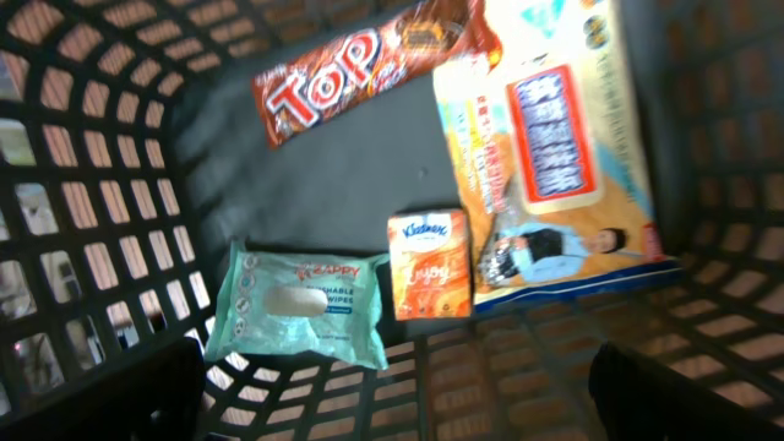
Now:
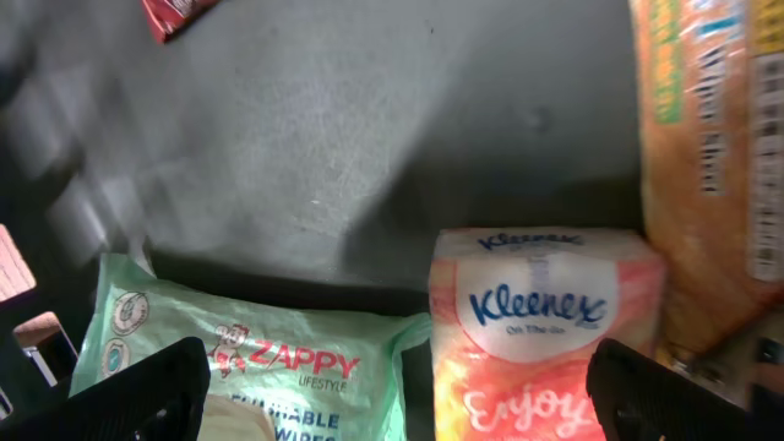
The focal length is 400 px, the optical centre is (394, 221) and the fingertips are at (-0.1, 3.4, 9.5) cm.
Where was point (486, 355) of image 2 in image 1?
[410, 251]
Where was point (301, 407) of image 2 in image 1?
[337, 287]
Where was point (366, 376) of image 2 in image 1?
[363, 275]
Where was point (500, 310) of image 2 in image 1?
[412, 232]
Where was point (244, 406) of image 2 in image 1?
[312, 289]
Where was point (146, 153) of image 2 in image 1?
[255, 196]
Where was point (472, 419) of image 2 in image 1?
[407, 280]
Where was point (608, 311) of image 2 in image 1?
[448, 230]
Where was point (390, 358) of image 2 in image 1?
[372, 269]
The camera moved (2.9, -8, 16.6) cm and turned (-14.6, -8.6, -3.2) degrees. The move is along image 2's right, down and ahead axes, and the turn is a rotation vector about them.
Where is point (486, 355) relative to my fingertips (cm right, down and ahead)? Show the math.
Same point in image 1: (410, 251)
Lens distortion: small
Without the rotation = (410, 251) rotated by (14.6, 8.6, 3.2) degrees = (473, 150)
Parallax in y = 150 - 355 = -205 px
Pixels from centre = 150 - 221 = -71 px
Depth = (focal length * move down - pixels from centre * move ahead) / parallax = (400 * (-8) - (-71) * 16.6) / (-205) = (-3200 - (-1178.6)) / (-205) = -2021.4 / (-205) = 9.9 cm
Right of the camera = (x - centre x) * depth / focal length = (486 - 394) * 9.9 / 400 = 2.3 cm
Down from the camera = (y - centre y) * depth / focal length = (355 - 221) * 9.9 / 400 = 3.3 cm
Offset = (right, down, depth) - fingertips = (2.3, 3.3, 9.9) - (-0.1, 3.4, 9.5) = (2.4, -0.1, 0.4) cm
Would closing now pinch that exact spot? maybe
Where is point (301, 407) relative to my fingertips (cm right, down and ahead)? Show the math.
Same point in image 1: (337, 287)
Lens distortion: small
Without the rotation = (337, 287) rotated by (14.6, 8.6, 3.2) degrees = (397, 183)
Parallax in y = 183 - 407 = -224 px
Pixels from centre = 183 - 221 = -38 px
Depth = (focal length * move down - pixels from centre * move ahead) / parallax = (400 * (-8) - (-38) * 16.6) / (-224) = (-3200 - (-630.8)) / (-224) = -2569.2 / (-224) = 11.5 cm
Right of the camera = (x - centre x) * depth / focal length = (301 - 394) * 11.5 / 400 = -2.7 cm
Down from the camera = (y - centre y) * depth / focal length = (407 - 221) * 11.5 / 400 = 5.3 cm
Offset = (right, down, depth) - fingertips = (-2.7, 5.3, 11.5) - (-0.1, 3.4, 9.5) = (-2.6, 1.9, 2.0) cm
Would closing now pinch that exact spot? no
